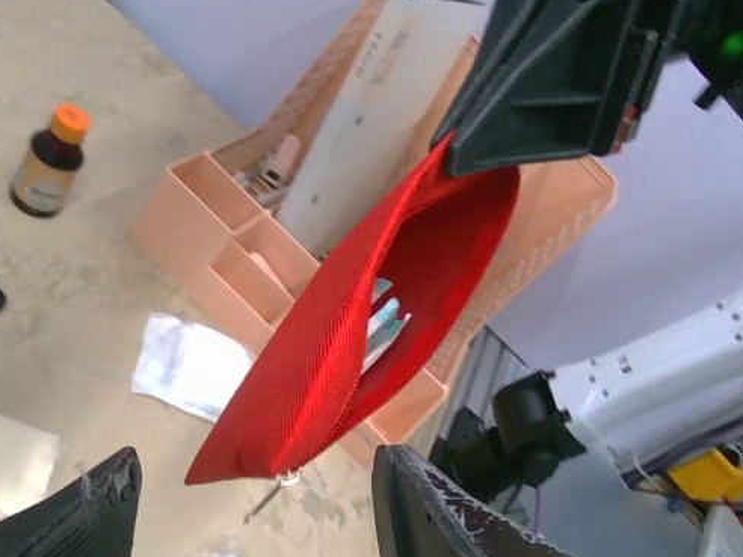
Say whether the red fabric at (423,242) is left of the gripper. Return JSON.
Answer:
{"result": false}
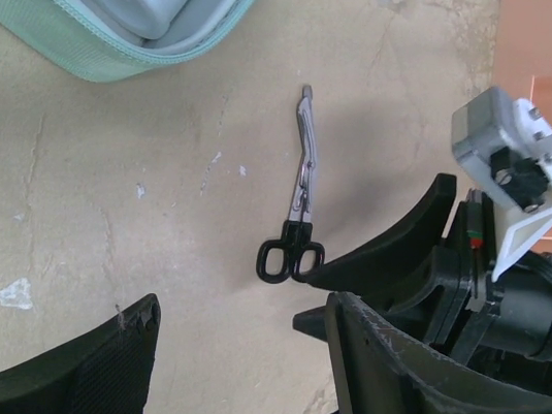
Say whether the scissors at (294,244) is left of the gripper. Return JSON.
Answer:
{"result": false}
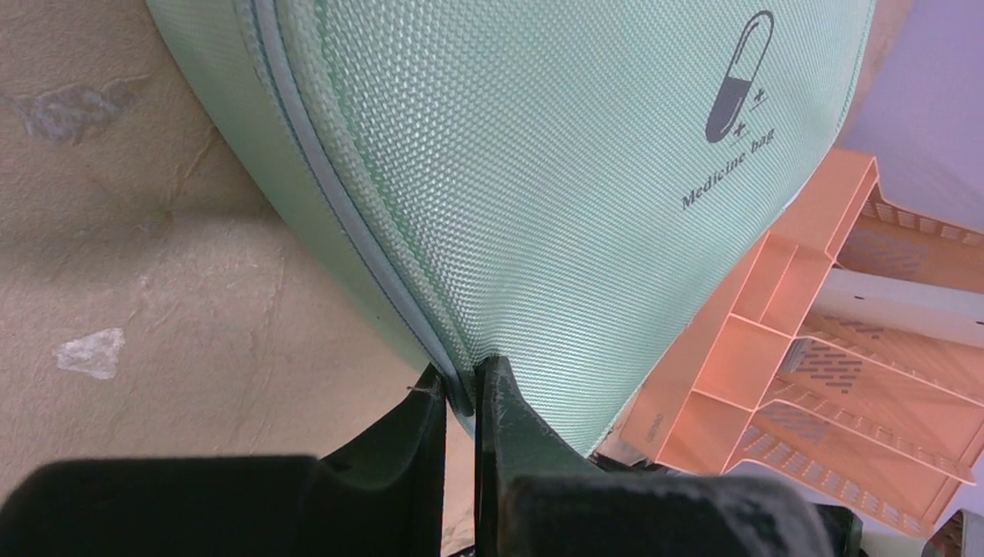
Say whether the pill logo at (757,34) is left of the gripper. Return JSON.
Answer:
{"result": false}
